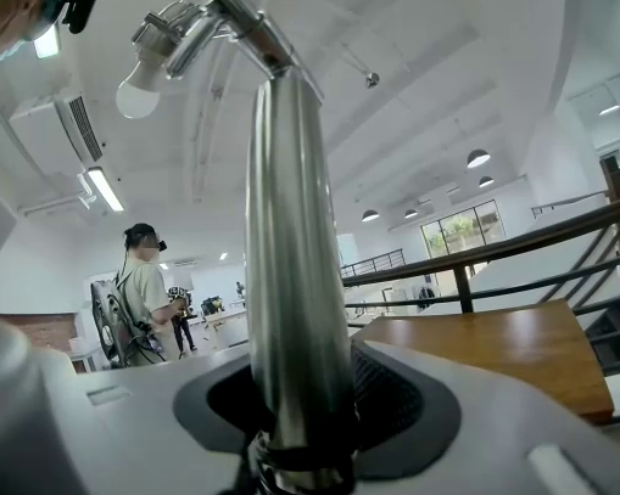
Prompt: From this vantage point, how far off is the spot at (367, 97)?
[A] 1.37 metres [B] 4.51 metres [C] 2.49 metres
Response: C

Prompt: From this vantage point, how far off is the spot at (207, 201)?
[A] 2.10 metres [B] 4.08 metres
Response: B

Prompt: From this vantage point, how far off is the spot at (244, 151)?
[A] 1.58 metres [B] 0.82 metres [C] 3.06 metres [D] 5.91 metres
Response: C

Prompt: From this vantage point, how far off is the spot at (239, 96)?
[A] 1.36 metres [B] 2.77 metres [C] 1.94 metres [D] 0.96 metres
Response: C

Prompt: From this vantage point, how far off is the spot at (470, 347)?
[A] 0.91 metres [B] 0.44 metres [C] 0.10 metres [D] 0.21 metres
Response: B

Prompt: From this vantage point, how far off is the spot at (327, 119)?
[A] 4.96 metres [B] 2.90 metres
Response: B

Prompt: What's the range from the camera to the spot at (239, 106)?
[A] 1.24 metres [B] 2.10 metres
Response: B

